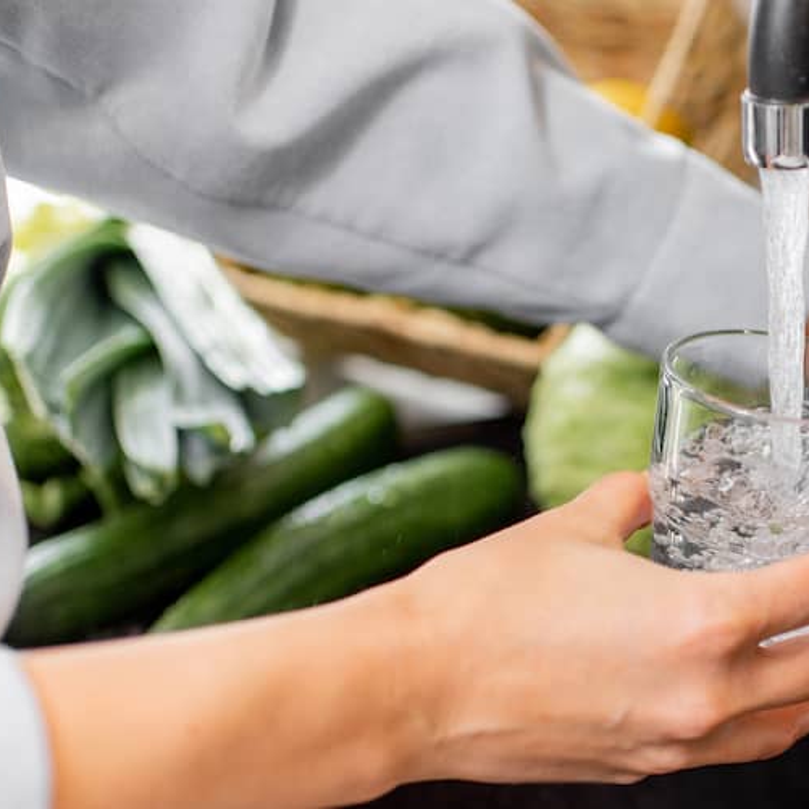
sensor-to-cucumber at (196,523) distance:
109.3 cm
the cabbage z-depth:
103.9 cm
